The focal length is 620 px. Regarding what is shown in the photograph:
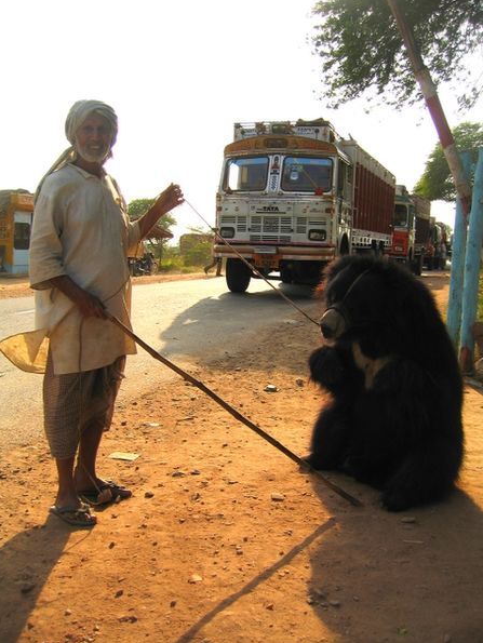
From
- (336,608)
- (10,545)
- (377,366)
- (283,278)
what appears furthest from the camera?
(283,278)

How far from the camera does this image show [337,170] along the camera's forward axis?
39.8ft

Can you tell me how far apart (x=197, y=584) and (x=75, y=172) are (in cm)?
182

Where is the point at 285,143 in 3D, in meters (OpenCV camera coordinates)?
(0.87, -3.49, 12.10)

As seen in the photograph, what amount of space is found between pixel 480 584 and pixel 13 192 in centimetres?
2207

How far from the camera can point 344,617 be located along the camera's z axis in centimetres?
222

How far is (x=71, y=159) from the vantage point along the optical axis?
284 cm

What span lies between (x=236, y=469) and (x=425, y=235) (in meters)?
28.0

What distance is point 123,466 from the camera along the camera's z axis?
369 centimetres

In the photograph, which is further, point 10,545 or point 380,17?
point 380,17

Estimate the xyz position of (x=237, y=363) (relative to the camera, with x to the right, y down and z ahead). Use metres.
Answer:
(-0.05, 0.45, 6.67)

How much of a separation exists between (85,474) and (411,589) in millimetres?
1669

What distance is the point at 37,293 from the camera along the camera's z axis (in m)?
2.81

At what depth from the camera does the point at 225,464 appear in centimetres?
370

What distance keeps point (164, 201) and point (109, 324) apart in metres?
0.74

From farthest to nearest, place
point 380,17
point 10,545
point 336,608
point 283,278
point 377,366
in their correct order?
point 283,278 > point 380,17 > point 377,366 > point 10,545 > point 336,608

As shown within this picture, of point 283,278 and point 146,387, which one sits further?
point 283,278

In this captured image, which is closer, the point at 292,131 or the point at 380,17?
the point at 380,17

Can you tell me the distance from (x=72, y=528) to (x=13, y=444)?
56.1 inches

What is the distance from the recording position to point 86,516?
2888 mm

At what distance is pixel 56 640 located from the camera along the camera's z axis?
210 centimetres

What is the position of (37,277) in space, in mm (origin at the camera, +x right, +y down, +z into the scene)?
(-876, -190, 2657)

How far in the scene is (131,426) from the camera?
176 inches
